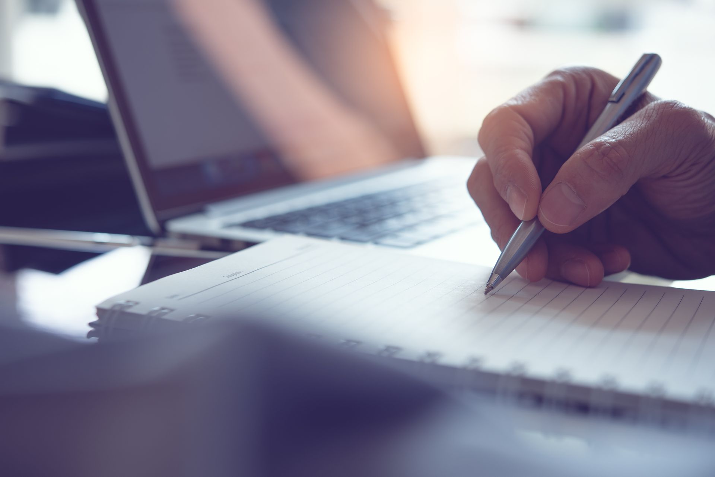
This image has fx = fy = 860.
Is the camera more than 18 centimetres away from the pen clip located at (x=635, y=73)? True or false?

True.

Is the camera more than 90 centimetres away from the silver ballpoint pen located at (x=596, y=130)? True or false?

False.

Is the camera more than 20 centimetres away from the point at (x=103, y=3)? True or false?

True.

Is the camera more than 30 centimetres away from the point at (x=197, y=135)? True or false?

True.

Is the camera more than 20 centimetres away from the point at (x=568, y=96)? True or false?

True.

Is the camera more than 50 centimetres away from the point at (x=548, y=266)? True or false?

False.

